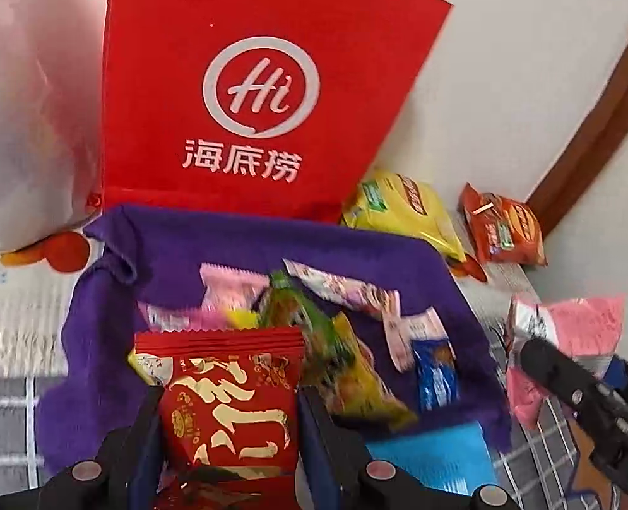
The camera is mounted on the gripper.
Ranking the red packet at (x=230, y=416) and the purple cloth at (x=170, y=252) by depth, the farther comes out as the purple cloth.
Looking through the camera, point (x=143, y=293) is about 277 millimetres away.
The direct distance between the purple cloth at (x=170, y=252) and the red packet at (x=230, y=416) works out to 249 millimetres.
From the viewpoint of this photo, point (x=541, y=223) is 642 millimetres away.
